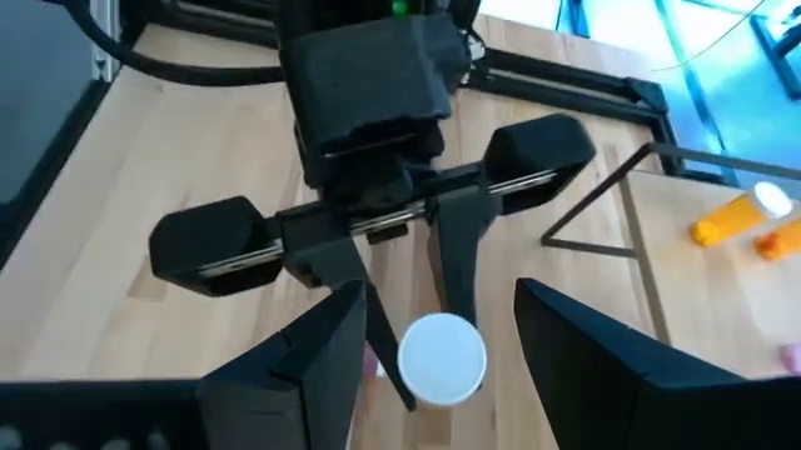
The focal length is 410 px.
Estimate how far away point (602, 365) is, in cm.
6.7
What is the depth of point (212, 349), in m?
0.350
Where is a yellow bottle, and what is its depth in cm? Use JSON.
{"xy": [764, 205], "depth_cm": 27.9}
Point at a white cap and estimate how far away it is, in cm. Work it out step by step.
Pixel: (443, 349)
Endpoints: (442, 314), (442, 405)
Span in the image = 405 - 314 = 91 px
Actual span ≈ 2.5 cm
Distance = focal length * actual span / span in the image = 410 * 2.5 / 91 = 11.3 cm
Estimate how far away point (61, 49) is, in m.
0.460
